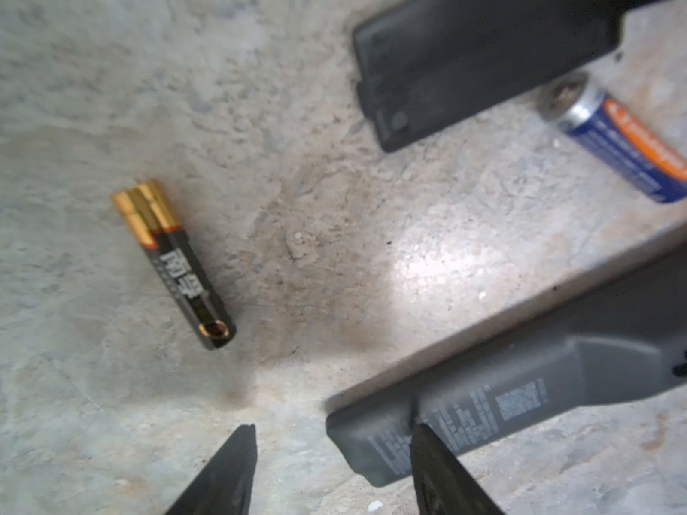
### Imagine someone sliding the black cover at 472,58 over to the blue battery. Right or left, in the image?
Right.

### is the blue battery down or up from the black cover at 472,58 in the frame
Down.

